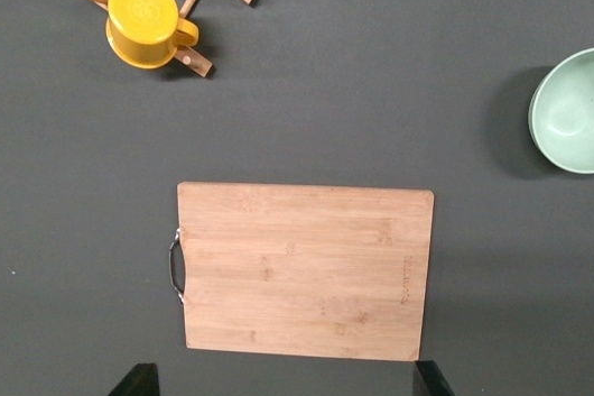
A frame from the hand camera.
**I'd like to know the width of the cutting board. Measure in millimeters. Just the number.**
325

**Which one is closer to the lens, the cutting board or the yellow cup, in this image?**
yellow cup

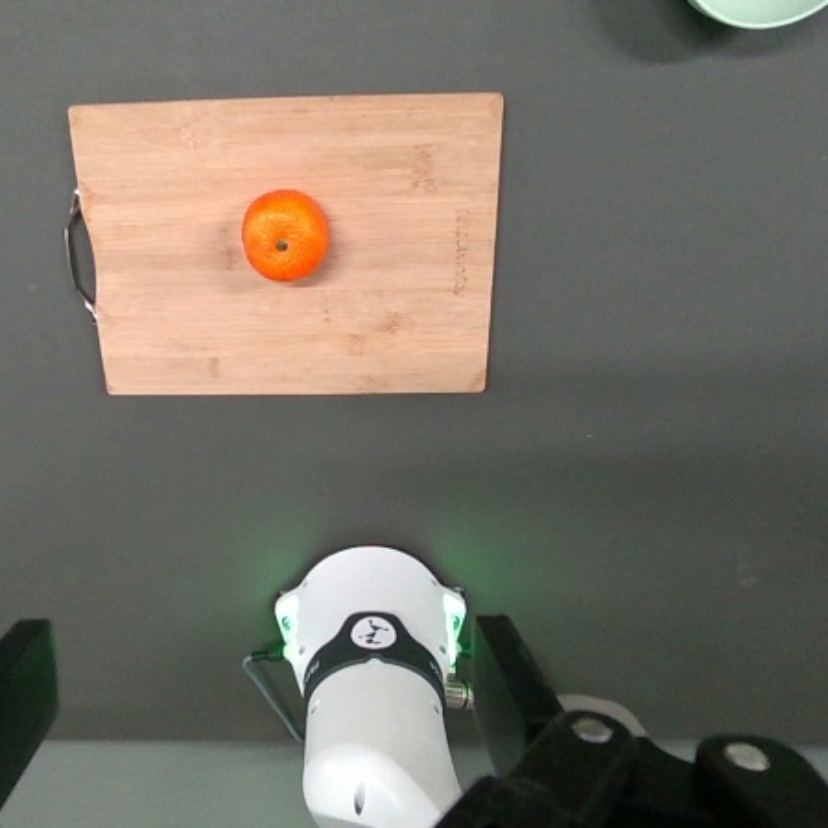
**I'd like to know the width of the orange. Measure in millimeters. Just the number.**
64

